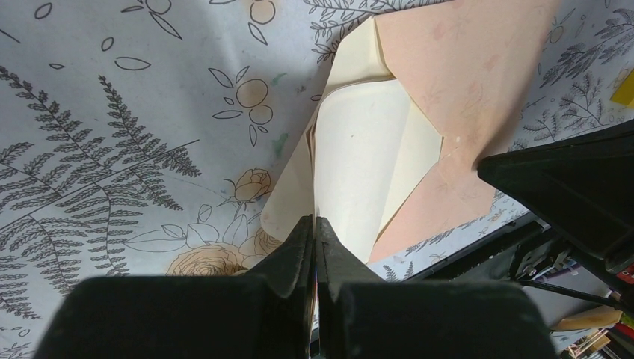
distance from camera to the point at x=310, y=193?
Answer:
I'd estimate 16.2 centimetres.
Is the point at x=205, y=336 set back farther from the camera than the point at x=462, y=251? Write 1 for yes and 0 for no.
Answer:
0
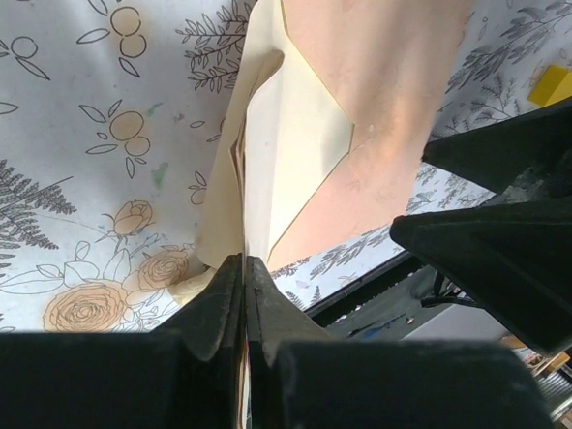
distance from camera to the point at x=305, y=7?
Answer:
I'd estimate 16.0 centimetres.
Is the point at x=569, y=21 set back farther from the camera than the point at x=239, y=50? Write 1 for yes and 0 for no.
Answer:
1
